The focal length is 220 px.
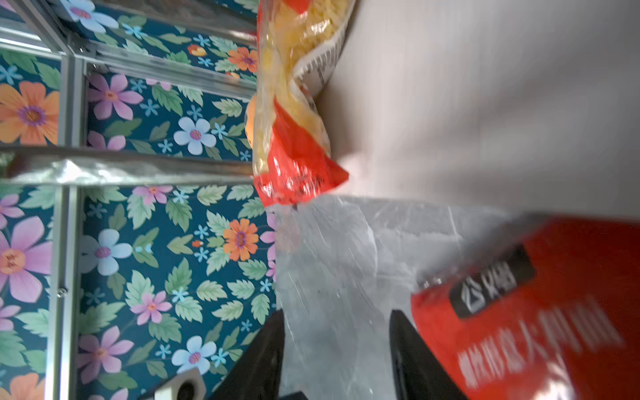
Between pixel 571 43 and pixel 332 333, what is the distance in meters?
0.358

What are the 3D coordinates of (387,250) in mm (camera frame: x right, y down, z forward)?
(55, 56, 235)

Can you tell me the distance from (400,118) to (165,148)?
0.599 m

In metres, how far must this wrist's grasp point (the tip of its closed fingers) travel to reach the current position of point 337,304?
0.243

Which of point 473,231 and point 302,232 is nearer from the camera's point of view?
point 473,231

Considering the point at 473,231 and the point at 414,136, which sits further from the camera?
the point at 473,231

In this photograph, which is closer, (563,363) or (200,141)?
(563,363)

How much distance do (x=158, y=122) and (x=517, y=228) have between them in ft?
2.242

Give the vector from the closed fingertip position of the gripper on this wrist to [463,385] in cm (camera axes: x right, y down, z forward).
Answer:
(7.0, 4.7, 2.6)

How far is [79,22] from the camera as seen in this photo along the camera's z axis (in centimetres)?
40.4

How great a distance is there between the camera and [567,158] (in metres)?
0.075

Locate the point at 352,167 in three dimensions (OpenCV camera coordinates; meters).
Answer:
(0.014, -0.019, 0.180)

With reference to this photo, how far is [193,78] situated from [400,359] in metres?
0.677

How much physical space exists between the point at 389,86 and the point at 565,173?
0.329 feet

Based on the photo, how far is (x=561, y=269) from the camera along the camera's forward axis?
0.092 metres

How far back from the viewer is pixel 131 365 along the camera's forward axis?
0.478m

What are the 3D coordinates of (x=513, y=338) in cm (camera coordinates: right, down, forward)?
(7.8, 6.0, 9.7)

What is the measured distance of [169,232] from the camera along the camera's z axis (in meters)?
0.527

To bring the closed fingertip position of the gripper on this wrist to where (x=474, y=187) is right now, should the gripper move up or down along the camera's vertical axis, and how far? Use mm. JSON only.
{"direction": "up", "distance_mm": 53}

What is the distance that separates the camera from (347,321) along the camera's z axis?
0.295 meters

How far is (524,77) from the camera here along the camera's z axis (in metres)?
0.085

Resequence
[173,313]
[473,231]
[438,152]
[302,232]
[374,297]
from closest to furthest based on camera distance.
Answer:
1. [438,152]
2. [473,231]
3. [374,297]
4. [302,232]
5. [173,313]

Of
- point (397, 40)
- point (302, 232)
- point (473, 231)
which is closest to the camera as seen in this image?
point (397, 40)

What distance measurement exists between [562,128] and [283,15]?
0.170 meters

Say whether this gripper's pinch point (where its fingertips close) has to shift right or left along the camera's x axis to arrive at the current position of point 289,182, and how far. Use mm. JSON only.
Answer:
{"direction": "left", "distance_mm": 30}

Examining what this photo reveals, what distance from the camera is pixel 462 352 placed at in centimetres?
12.3

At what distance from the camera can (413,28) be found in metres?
0.129
